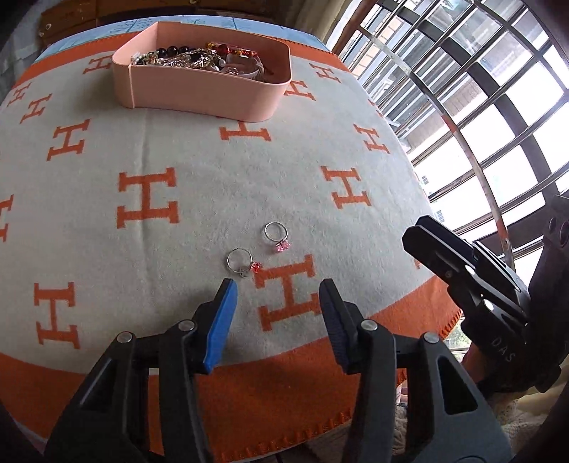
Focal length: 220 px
camera-to-spot at pixel 240,161 distance:
6.6 inches.
foreground pick, the spot at pixel 128,172 vs the spot at pixel 162,63:
The spot at pixel 128,172.
the spot at pixel 126,322 observed depth:
3.9 inches.
the spot at pixel 190,166 rearward offset from the spot at pixel 145,213:
1.0 inches.
Euclidean the spot at pixel 126,322–the spot at pixel 240,161:
5.7 inches.
the spot at pixel 164,133 distance to camera:
6.0 inches.
the spot at pixel 162,63–the spot at pixel 145,213 distance:
7.1 inches.
